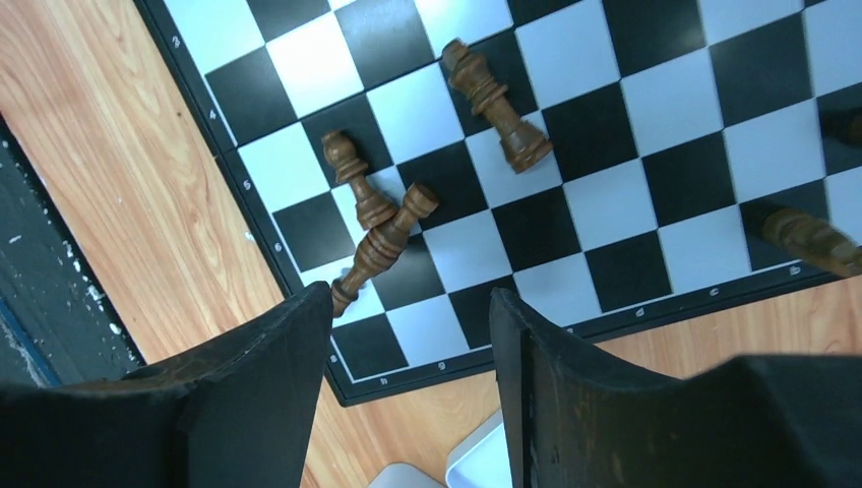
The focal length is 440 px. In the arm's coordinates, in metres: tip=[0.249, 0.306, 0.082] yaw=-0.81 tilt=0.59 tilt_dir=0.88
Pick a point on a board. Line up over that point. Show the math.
Board: pixel (674, 92)
Spot straight below the gripper: (423, 249)
Error right in the image ≈ 0.097 m
Error up in the image ≈ 0.067 m
Image right, in the arm's axes = (cos(yaw), sin(yaw)) = (cos(-0.81), sin(-0.81)) = (0.689, -0.724)
Image up, in the arm's axes = (-sin(yaw), cos(yaw)) = (0.724, 0.689)
Move = error right * image right + error up * image up = 0.097 * (0.689, -0.724) + 0.067 * (0.724, 0.689) = (0.115, -0.024) m
New position = tip + move = (0.249, 0.306) + (0.115, -0.024) = (0.364, 0.282) m
Length of the move = sqrt(0.115^2 + (-0.024)^2) = 0.117 m
Lined up to begin with (within 0.02 m)? 0.117 >= 0.02, so no
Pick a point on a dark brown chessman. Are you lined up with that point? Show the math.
Dark brown chessman: pixel (525, 142)
Spot straight below the gripper: (423, 249)
Error right in the image ≈ 0.041 m
Error up in the image ≈ 0.048 m
Image right, in the arm's axes = (cos(yaw), sin(yaw)) = (cos(-0.81), sin(-0.81)) = (0.689, -0.724)
Image up, in the arm's axes = (-sin(yaw), cos(yaw)) = (0.724, 0.689)
Move = error right * image right + error up * image up = 0.041 * (0.689, -0.724) + 0.048 * (0.724, 0.689) = (0.063, 0.003) m
New position = tip + move = (0.249, 0.306) + (0.063, 0.003) = (0.312, 0.309) m
Length of the move = sqrt(0.063^2 + 0.003^2) = 0.063 m
Lined up (within 0.02 m)? 0.063 >= 0.02, so no
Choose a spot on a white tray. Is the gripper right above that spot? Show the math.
White tray: pixel (477, 463)
Spot straight below the gripper: (423, 249)
Error right in the image ≈ 0.027 m
Error up in the image ≈ -0.132 m
Image right, in the arm's axes = (cos(yaw), sin(yaw)) = (cos(-0.81), sin(-0.81)) = (0.689, -0.724)
Image up, in the arm's axes = (-sin(yaw), cos(yaw)) = (0.724, 0.689)
Move = error right * image right + error up * image up = 0.027 * (0.689, -0.724) + (-0.132) * (0.724, 0.689) = (-0.077, -0.110) m
New position = tip + move = (0.249, 0.306) + (-0.077, -0.110) = (0.172, 0.196) m
Length of the move = sqrt((-0.077)^2 + (-0.110)^2) = 0.134 m
Lined up (within 0.02 m)? 0.134 >= 0.02, so no
